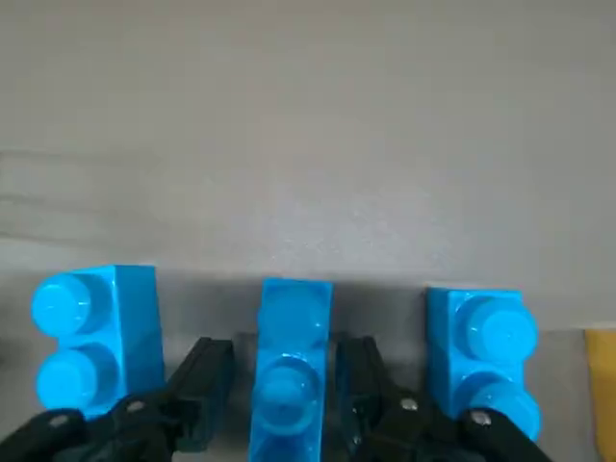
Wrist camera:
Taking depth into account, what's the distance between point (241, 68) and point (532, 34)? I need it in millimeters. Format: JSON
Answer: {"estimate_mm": 167}
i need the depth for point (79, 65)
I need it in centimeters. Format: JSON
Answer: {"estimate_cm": 22}
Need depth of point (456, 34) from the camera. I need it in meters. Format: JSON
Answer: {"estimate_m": 0.21}
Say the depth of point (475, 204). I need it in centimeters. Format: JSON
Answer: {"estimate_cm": 20}
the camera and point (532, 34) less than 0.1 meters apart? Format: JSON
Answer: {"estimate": false}
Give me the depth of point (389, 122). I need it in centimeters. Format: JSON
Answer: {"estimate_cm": 21}
